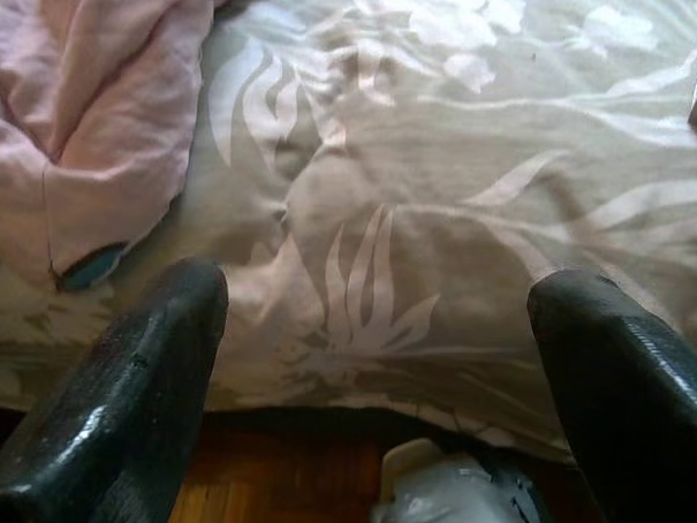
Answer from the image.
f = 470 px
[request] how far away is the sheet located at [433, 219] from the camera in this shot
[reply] 229 mm
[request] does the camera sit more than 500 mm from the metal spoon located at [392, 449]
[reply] not in this picture
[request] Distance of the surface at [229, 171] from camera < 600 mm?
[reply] yep
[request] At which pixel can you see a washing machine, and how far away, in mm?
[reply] no washing machine in this image
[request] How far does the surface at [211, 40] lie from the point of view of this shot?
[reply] 265 mm
